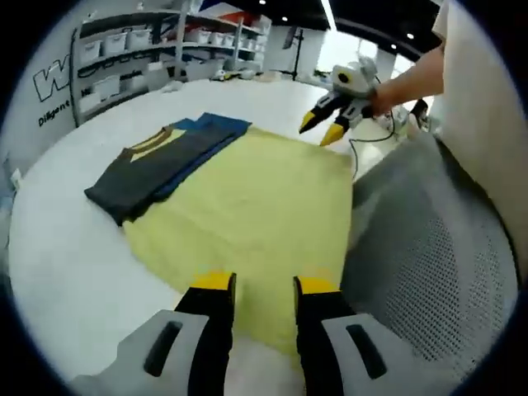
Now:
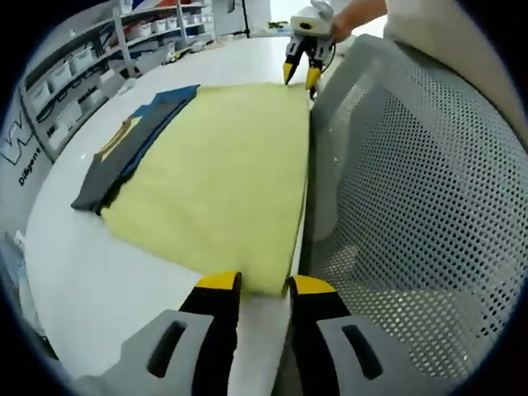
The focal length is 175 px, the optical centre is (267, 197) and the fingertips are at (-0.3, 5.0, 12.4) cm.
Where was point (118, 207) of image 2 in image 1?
[144, 226]
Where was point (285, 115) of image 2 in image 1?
[330, 186]
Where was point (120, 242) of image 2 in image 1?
[137, 263]
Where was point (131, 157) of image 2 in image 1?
[169, 177]
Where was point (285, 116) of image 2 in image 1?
[332, 190]
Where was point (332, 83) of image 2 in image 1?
[377, 168]
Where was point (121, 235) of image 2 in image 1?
[142, 259]
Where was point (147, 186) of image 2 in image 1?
[181, 215]
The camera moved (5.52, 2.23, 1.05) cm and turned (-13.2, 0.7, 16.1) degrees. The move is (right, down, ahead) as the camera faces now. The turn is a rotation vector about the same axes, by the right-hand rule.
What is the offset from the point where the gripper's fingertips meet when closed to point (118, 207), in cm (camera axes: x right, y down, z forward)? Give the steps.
Match in image 1: (144, 226)
Lens distortion: too large to triangulate
Depth by eye ≈ 16.8 cm
Right of the camera ≈ -19.6 cm
Down from the camera ≈ 1.3 cm
From the fingertips = (right, down, depth) − fingertips = (-19.6, 1.3, 16.8) − (-0.3, 5.0, 12.4) = (-19.3, -3.7, 4.4) cm
Between the fingers? no
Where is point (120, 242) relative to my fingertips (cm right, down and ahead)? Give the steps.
Match in image 1: (137, 263)
Lens distortion: too large to triangulate
Depth by eye ≈ 14.4 cm
Right of the camera ≈ -17.0 cm
Down from the camera ≈ 5.2 cm
From the fingertips = (right, down, depth) − fingertips = (-17.0, 5.2, 14.4) − (-0.3, 5.0, 12.4) = (-16.7, 0.2, 2.0) cm
Between the fingers? no
